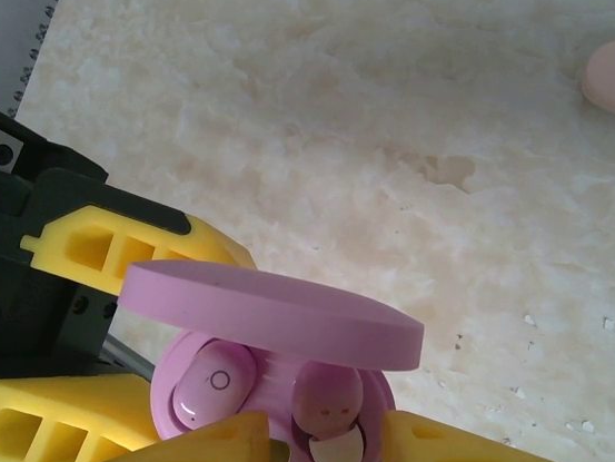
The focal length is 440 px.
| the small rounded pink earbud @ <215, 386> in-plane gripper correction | Left: 0.024 m; up: 0.008 m. |
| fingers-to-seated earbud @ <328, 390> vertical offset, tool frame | Up: 0.010 m. |
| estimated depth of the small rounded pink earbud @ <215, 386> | 0.095 m. |
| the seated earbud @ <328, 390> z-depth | 0.091 m. |
